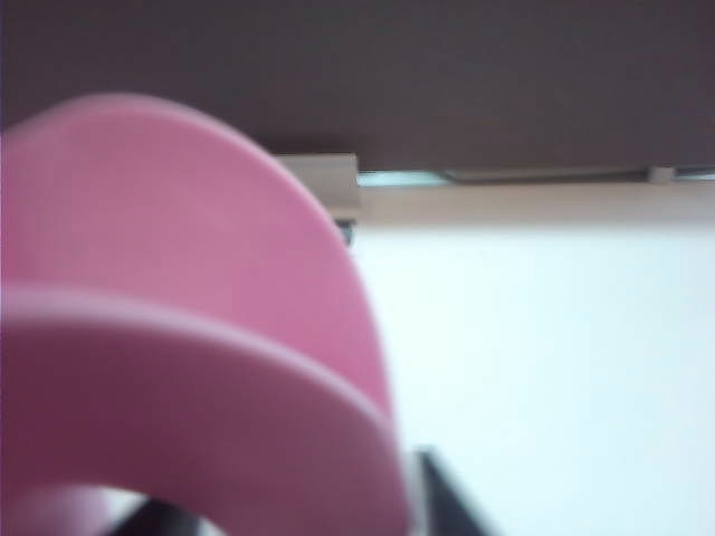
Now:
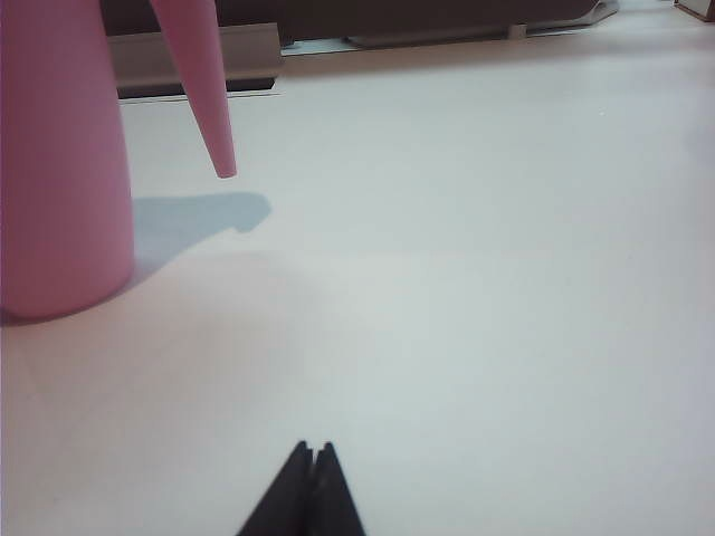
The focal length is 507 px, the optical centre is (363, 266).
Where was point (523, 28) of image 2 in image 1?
[670, 172]
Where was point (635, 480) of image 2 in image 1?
out of view
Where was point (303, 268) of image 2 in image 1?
out of view
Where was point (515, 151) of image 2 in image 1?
out of view
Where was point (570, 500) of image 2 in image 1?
out of view
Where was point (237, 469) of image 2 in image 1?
out of view
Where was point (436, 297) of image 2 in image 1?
out of view
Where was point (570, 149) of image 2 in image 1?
out of view
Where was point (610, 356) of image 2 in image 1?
out of view
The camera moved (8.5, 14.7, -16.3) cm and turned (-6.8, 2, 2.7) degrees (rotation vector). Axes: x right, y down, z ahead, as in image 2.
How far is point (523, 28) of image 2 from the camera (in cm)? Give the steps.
Match in image 1: (670, 172)
Lens distortion: small
Corrected for the turn = (670, 172) rotated by (6.8, -2, -2.7) degrees = (649, 96)
Parallax in x = 649 − 523 = 126 px
Pixels from centre = 649 − 363 = 286 px
Depth = (focal length × move right − pixels from centre × move ahead) / parallax = (507 × 8.5 − 286 × (-16.3)) / 126 = (4309.5 − (-4661.8)) / 126 = 8971.3 / 126 = 71.2 cm
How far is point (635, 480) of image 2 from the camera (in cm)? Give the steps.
Match in image 1: out of view, so can't triangulate
Estimated depth ≈ 20.9 cm
